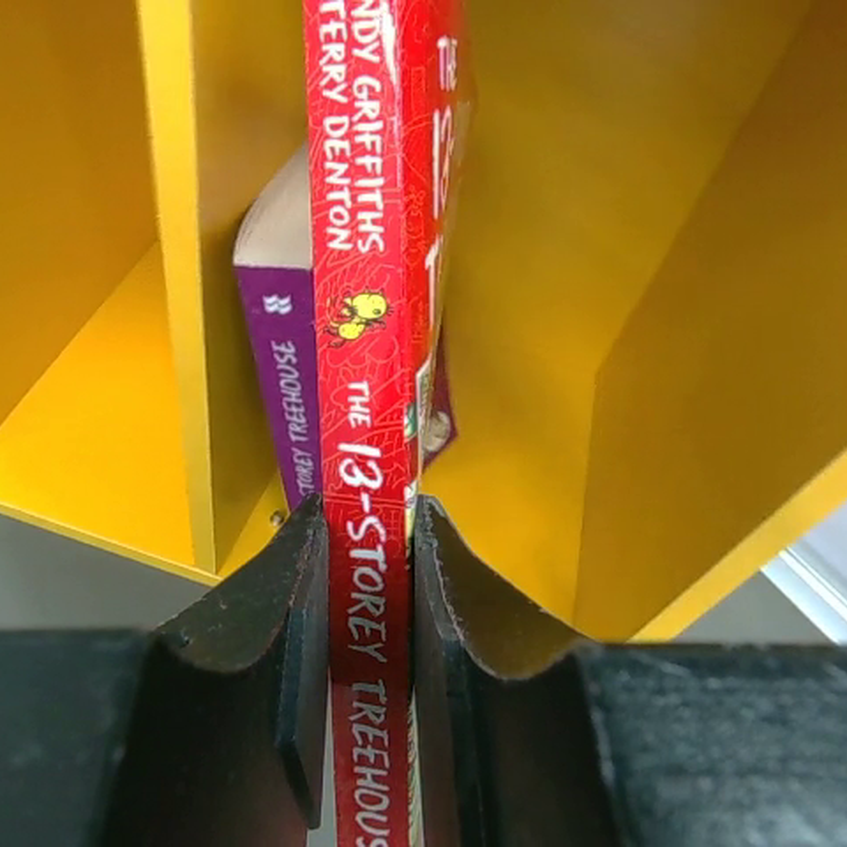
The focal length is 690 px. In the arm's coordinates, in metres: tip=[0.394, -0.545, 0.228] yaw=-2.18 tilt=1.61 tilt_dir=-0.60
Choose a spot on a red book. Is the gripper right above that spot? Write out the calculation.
Red book: at (387, 80)
Spot straight below the gripper: (371, 513)
Error right in the picture: about -0.011 m, after correcting for the viewing angle (in raw pixels, the point is right of the landing spot)
Error up in the picture: about 0.021 m
Picture right, in the arm's axes = (cos(yaw), sin(yaw)) = (cos(-2.18), sin(-2.18)) = (-0.572, -0.820)
Picture up, in the arm's axes = (-sin(yaw), cos(yaw)) = (0.820, -0.572)
Move = error right * picture right + error up * picture up = -0.011 * (-0.572, -0.820) + 0.021 * (0.820, -0.572) = (0.024, -0.003) m
New position = tip + move = (0.394, -0.545) + (0.024, -0.003) = (0.418, -0.548) m
Distance to move = sqrt(0.024^2 + (-0.003)^2) = 0.024 m
Lined up (within 0.02 m)? 0.024 >= 0.02, so no
